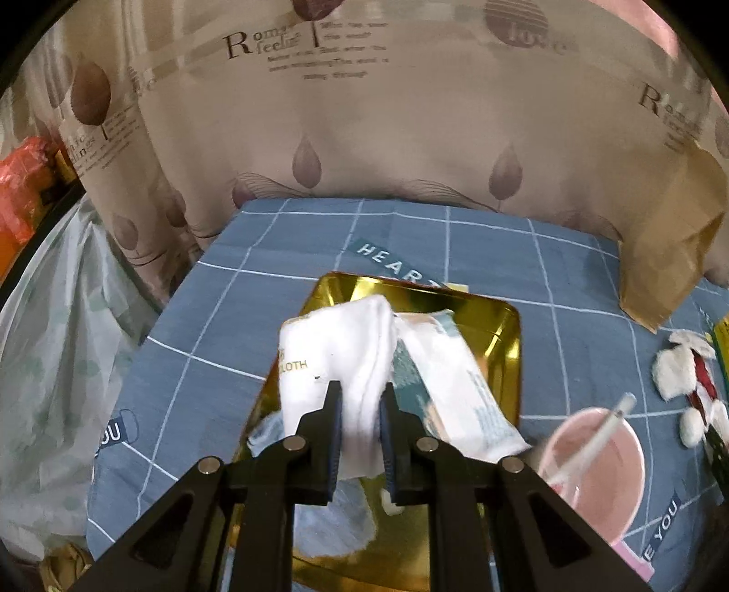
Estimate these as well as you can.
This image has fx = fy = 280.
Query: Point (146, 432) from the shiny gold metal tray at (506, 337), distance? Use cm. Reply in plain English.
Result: I'd say 35.9 cm.
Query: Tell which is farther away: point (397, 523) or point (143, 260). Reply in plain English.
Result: Point (143, 260) is further.
